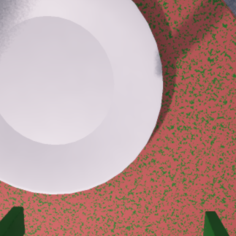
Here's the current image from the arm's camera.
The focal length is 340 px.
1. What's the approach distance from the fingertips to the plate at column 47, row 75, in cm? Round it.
14
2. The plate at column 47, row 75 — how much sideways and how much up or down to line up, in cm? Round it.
7 to the left; 6 up
